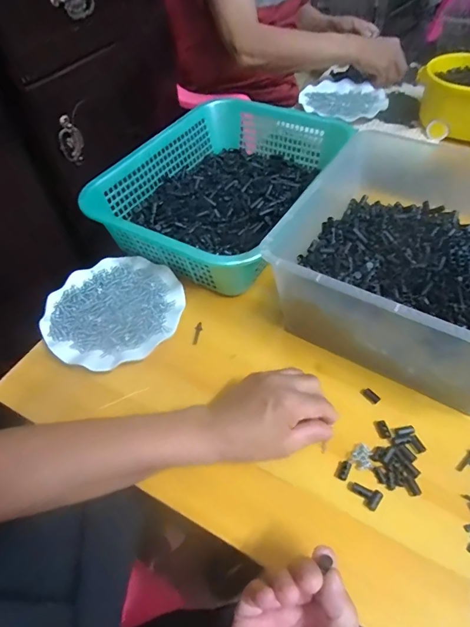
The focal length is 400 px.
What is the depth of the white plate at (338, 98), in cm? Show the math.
Edges: (300, 92), (387, 107)
Actual span ≈ 19.8 cm
Span in pixels = √((387 - 300)² + (107 - 92)²) = 88 px
Depth = focal length × actual span / span in pixels = 400 × 19.8 / 88 = 90.0 cm
